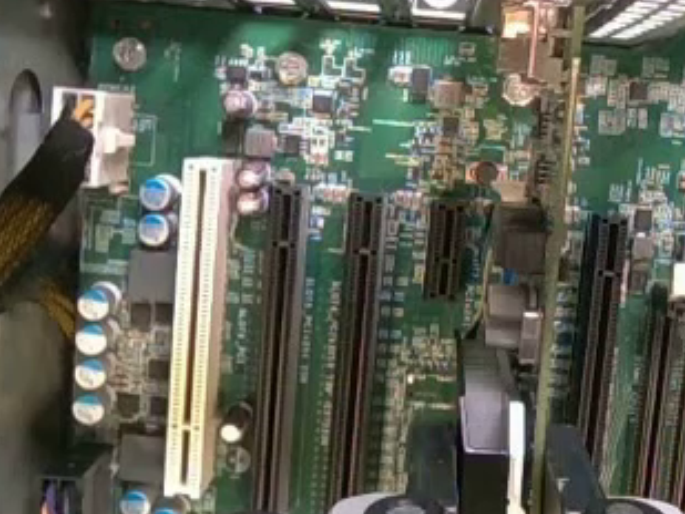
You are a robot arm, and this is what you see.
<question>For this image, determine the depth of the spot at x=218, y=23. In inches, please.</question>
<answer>8.9 inches, roughly.</answer>
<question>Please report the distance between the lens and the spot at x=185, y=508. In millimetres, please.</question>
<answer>Somewhere near 240 millimetres.</answer>
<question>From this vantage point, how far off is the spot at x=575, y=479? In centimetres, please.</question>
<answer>Maybe 12.9 centimetres.</answer>
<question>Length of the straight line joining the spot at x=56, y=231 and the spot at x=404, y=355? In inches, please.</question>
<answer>About 3.7 inches apart.</answer>
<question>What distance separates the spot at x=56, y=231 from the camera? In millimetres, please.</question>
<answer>Maybe 223 millimetres.</answer>
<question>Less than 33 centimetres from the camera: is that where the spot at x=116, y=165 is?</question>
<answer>Yep</answer>
